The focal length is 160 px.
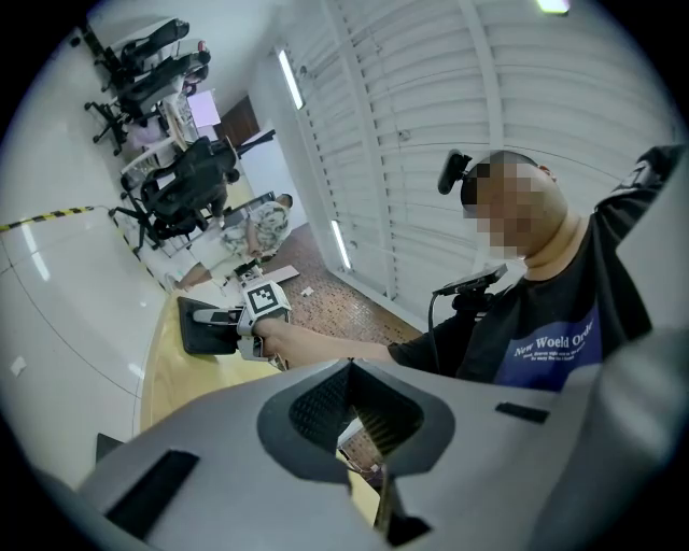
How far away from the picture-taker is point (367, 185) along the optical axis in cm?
253.8

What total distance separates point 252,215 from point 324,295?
321.7cm

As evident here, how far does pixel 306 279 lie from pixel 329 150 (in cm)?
359.5

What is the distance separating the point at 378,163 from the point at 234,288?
4147mm

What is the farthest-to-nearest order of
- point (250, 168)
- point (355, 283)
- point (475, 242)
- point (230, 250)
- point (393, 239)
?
point (250, 168) → point (355, 283) → point (393, 239) → point (475, 242) → point (230, 250)

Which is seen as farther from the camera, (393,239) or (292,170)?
(292,170)

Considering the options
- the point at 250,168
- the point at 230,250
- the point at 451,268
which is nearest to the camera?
the point at 230,250

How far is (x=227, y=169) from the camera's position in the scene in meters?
1.006

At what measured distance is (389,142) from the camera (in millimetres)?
1771

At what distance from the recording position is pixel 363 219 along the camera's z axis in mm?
3150

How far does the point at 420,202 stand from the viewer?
2.004 metres

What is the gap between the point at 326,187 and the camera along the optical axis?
3384 millimetres

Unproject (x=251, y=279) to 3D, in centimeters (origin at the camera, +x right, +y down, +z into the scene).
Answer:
(-309.7, 7.3, 473.5)

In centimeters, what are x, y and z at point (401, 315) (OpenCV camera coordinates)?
(111.6, 83.2, 333.3)

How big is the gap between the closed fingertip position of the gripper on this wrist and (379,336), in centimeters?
323.6

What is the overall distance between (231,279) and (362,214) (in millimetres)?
3700

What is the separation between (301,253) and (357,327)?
4269 millimetres

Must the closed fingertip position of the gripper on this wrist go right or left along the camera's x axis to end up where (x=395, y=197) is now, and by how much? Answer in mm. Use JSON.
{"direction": "right", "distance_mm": 701}

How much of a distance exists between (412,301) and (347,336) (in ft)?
5.242

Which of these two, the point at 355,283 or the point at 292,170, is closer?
the point at 292,170

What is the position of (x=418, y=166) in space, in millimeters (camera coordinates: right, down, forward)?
(864, -1380, 1706)

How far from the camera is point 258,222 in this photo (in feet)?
4.348

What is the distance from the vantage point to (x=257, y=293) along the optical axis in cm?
30.8

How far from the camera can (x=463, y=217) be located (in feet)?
5.394

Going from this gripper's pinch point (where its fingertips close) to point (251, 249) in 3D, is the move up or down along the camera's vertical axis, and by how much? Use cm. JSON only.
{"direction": "up", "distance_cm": 32.3}

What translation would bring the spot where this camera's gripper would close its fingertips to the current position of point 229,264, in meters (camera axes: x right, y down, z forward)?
(-1.229, -0.185, 1.346)

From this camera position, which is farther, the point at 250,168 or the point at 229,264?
the point at 250,168
